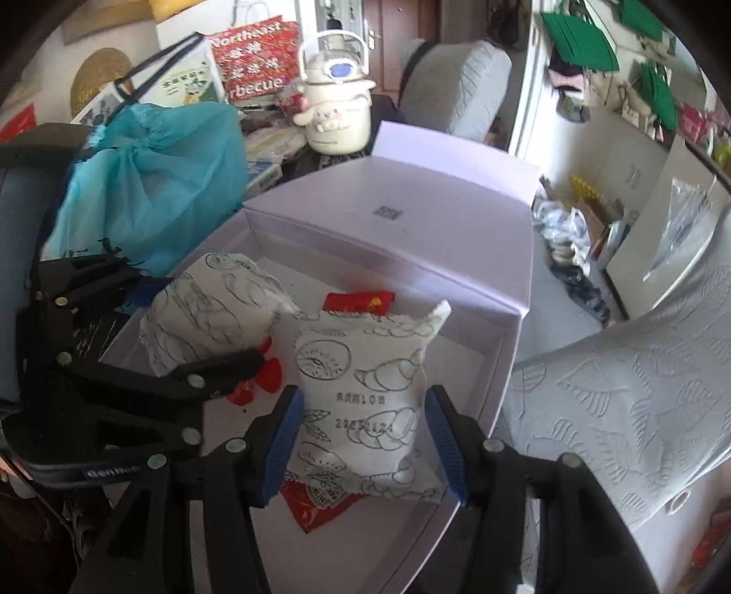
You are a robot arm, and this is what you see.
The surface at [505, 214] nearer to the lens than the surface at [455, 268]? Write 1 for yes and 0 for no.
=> 0
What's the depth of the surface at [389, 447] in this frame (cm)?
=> about 10.7 centimetres
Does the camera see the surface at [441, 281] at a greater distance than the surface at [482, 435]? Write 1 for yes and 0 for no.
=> 1
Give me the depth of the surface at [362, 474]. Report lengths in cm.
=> about 10.7 centimetres
